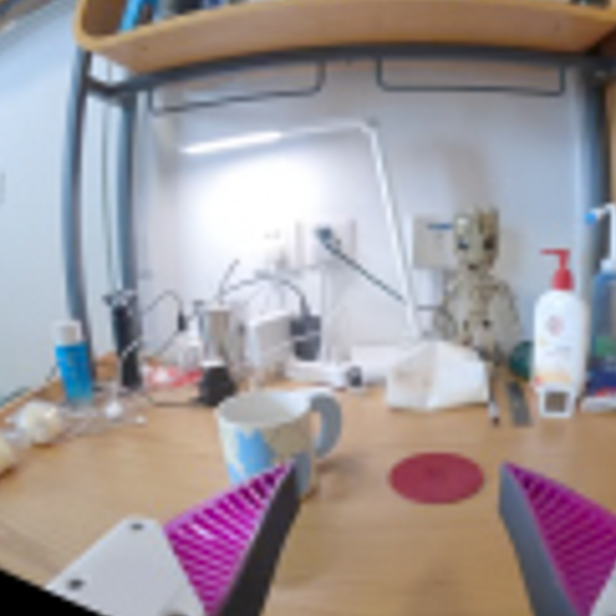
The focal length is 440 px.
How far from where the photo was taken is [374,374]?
0.632m

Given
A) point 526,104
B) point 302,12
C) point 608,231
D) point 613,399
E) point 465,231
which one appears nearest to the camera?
point 613,399

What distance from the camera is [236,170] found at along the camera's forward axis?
779mm

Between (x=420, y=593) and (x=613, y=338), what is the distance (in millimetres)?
588

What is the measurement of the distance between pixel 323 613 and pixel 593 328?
646mm

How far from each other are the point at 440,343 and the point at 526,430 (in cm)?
16.4

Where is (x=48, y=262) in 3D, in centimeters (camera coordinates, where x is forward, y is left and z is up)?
(88.4, 60.5, 9.5)

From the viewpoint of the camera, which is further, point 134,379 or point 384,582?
point 134,379

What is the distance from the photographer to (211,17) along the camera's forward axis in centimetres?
47.2

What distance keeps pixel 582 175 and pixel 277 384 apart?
25.12 inches

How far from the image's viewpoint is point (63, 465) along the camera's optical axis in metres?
0.434

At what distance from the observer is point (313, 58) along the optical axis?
0.598 m

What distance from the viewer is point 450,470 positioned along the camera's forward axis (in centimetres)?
39.2

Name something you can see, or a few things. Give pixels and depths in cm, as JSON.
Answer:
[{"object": "round dark red coaster", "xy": [435, 481], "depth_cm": 38.0}, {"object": "grey cup", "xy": [272, 435], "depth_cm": 34.9}, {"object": "white pump bottle", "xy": [557, 338], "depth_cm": 49.4}]

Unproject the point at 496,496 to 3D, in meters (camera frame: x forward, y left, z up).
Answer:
(0.340, -0.158, -0.168)

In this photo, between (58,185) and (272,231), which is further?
(58,185)

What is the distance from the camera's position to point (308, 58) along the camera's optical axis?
1.963 feet

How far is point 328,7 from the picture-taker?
0.464m
